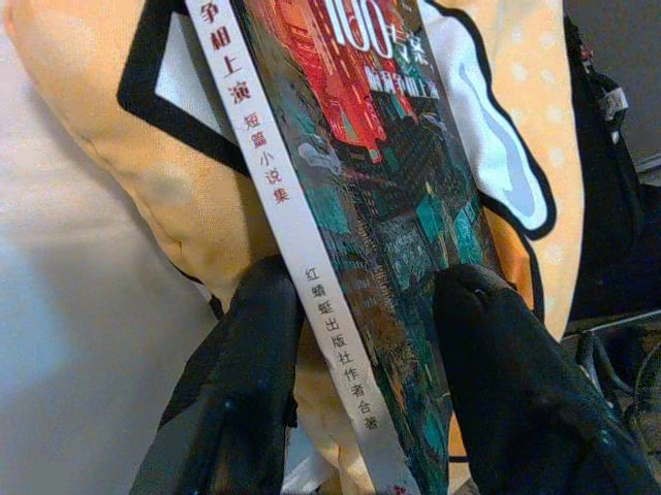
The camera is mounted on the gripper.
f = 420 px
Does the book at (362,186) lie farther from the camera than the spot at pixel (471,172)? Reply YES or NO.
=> NO.
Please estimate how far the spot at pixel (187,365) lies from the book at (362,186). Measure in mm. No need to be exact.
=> 65 mm.
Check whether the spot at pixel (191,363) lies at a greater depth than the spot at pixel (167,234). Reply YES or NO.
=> NO.
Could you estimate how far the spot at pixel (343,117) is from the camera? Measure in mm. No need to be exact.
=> 117 mm.
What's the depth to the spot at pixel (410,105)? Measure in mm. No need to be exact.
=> 165 mm.
